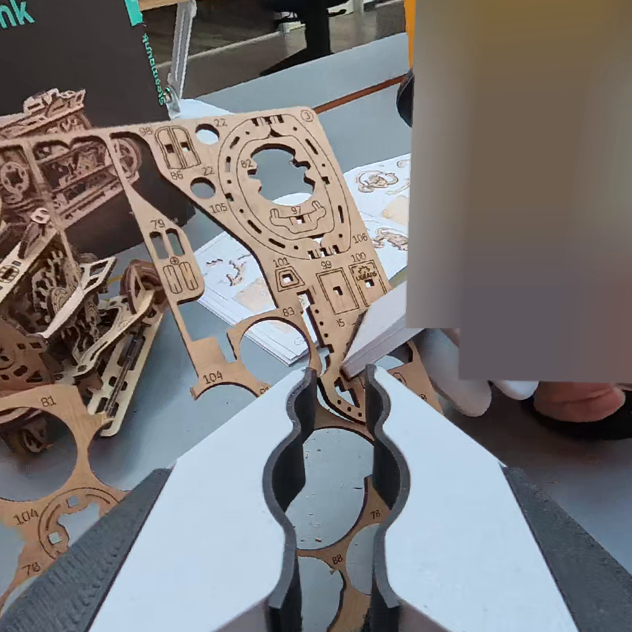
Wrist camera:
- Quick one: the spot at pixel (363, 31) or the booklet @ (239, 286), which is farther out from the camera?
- The spot at pixel (363, 31)
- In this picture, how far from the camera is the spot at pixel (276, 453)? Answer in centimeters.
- 10 cm
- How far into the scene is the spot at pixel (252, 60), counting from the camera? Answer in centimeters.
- 431 cm
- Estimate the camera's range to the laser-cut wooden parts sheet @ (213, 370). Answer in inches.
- 6 in
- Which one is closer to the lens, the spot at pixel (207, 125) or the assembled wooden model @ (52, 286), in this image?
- The spot at pixel (207, 125)
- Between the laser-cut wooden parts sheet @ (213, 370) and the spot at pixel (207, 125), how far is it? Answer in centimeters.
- 8 cm
